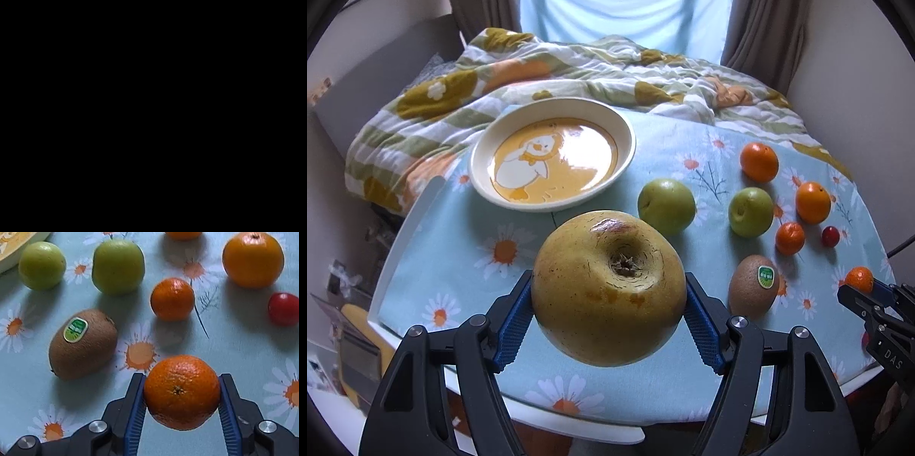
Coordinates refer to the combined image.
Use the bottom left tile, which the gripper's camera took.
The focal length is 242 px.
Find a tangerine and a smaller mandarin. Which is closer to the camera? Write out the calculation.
Tangerine: pixel (181, 392), depth ≈ 9.0 cm
Smaller mandarin: pixel (172, 299), depth ≈ 19.1 cm
Comparison: 9.0 < 19.1
Closer: tangerine
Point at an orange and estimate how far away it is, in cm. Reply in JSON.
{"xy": [252, 258], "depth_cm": 19.3}
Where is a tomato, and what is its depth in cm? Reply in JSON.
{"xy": [286, 309], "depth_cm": 18.9}
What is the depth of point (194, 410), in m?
0.090
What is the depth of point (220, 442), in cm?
15.8
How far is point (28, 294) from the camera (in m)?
0.245
